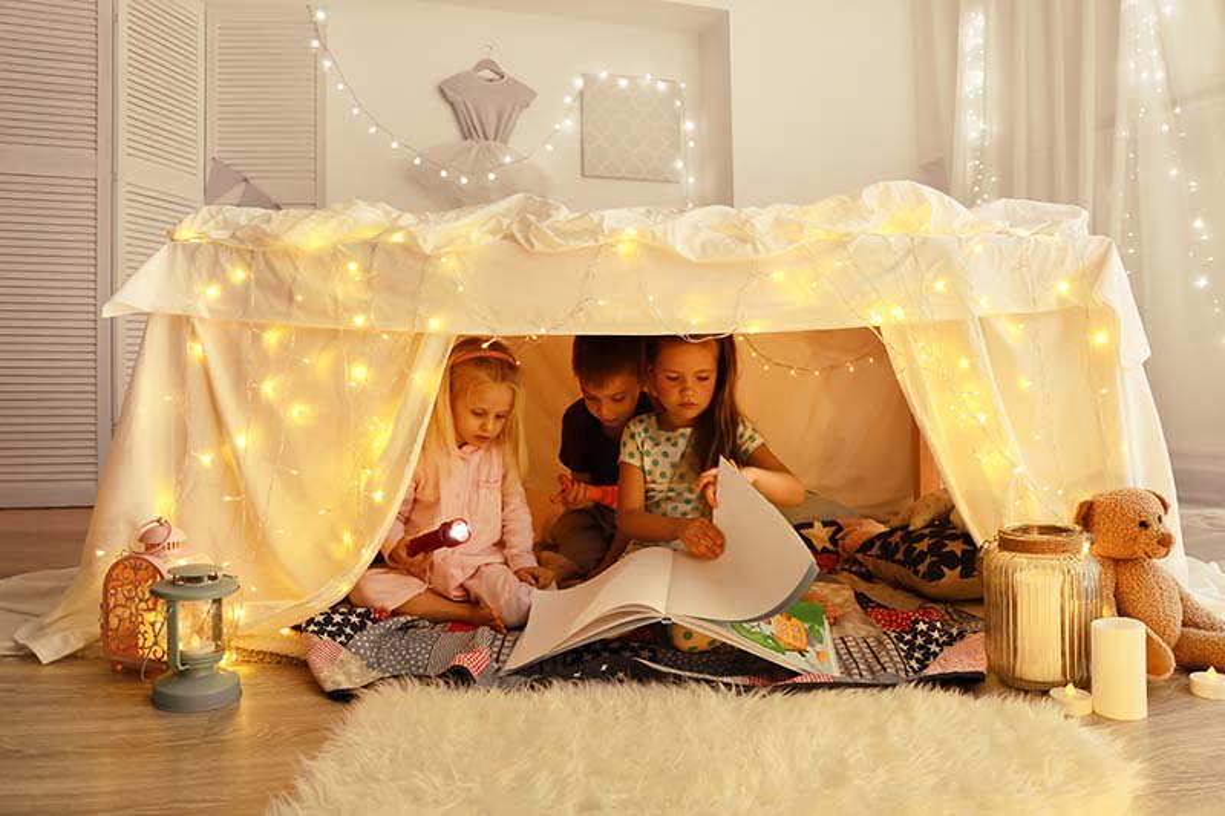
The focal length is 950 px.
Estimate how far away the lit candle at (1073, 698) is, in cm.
121.5
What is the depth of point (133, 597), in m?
1.41
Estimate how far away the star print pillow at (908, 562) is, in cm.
170.9
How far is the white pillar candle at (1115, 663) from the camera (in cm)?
120.4
